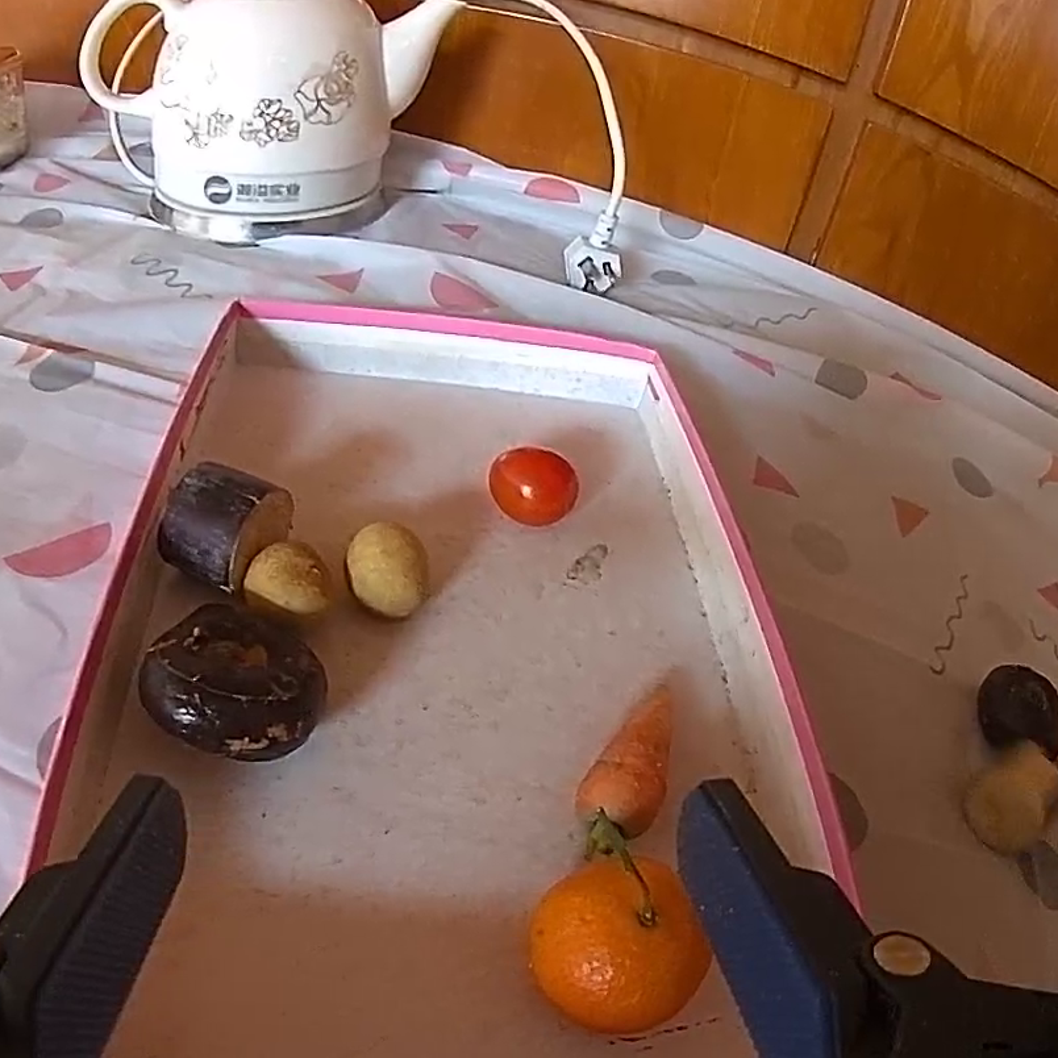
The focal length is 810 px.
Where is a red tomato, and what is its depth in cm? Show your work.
Location: (534, 484)
Endpoints: (488, 486), (579, 486)
Span in pixels = 579 - 488 = 91 px
Physical span ~ 3.2 cm
Distance from the camera = focal length * physical span / span in pixels = 810 * 3.2 / 91 = 28.5 cm
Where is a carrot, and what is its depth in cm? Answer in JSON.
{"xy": [630, 758], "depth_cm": 20.0}
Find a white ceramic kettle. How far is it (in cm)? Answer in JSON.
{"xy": [267, 88], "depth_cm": 38.1}
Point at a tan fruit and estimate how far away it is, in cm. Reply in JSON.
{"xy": [1016, 802], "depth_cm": 21.2}
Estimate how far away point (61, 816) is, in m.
0.17
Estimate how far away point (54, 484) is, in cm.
27.7
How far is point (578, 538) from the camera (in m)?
0.29
